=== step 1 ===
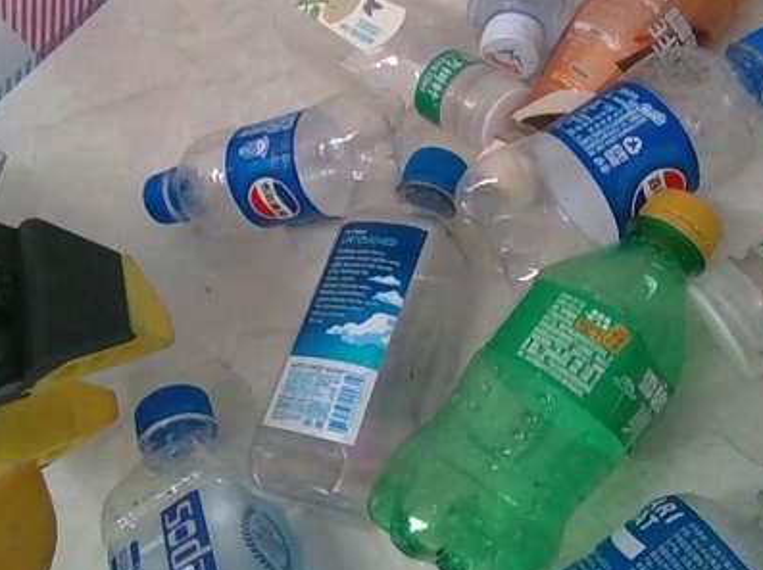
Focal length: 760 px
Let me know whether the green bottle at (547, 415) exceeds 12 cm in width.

no

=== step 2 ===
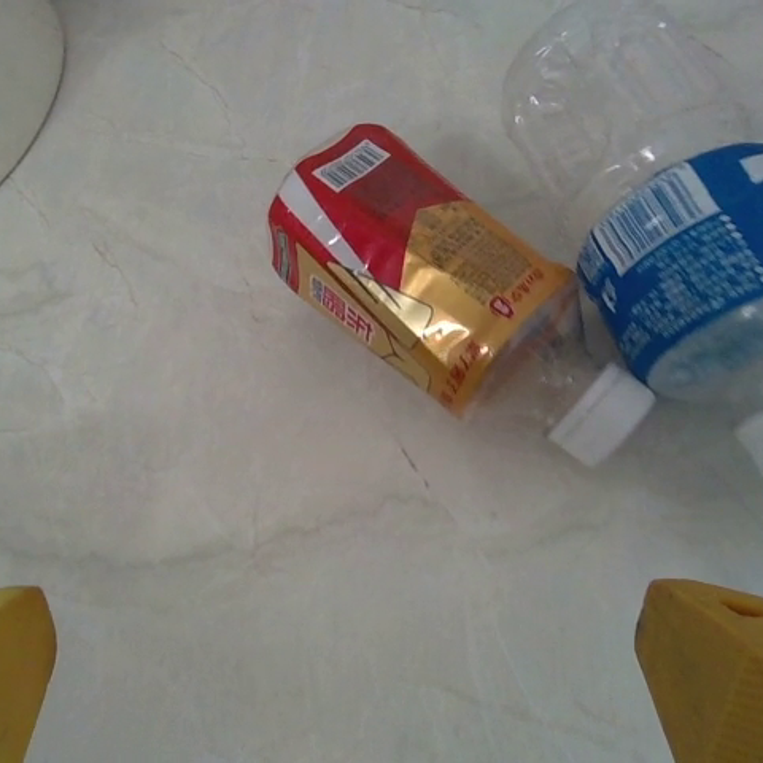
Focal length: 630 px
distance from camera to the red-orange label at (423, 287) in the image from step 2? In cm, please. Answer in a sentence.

The red-orange label at (423, 287) in the image from step 2 sits 18.6 cm from the camera.

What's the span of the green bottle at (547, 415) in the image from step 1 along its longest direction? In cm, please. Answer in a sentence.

End to end, the green bottle at (547, 415) in the image from step 1 spans about 15.7 cm.

